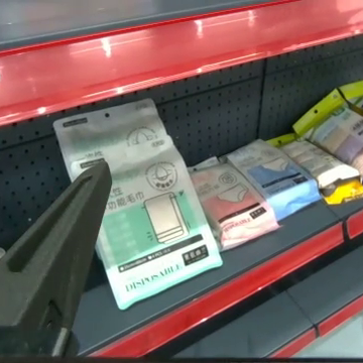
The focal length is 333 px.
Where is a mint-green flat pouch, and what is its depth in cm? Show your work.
Location: (144, 217)
Endpoints: (120, 155), (172, 286)
Size in pixels = √((172 - 120)² + (286 - 155)²) = 141 px
True size ≈ 23.4 cm
Depth = focal length · true size / size in pixels = 333 · 23.4 / 141 = 55.3 cm
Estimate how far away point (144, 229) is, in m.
0.53
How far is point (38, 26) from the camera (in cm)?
22.0
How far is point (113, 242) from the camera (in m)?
0.52
